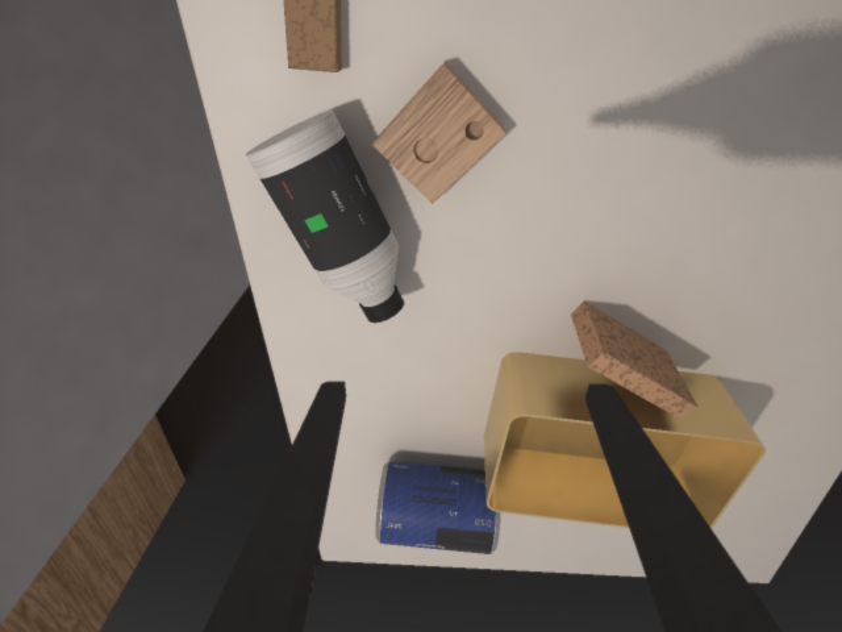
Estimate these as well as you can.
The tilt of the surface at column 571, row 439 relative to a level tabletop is 0°.
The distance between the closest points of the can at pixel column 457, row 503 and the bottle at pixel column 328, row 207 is 17.0 centimetres.
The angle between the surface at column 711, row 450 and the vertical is 0°.
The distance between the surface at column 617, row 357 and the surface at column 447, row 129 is 18.4 centimetres.
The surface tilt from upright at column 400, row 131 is 90°.
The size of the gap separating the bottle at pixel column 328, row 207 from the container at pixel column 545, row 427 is 10.4 centimetres.
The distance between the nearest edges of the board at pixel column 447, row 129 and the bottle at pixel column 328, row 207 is 1.2 centimetres.
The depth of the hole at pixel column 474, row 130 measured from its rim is 0.7 centimetres.
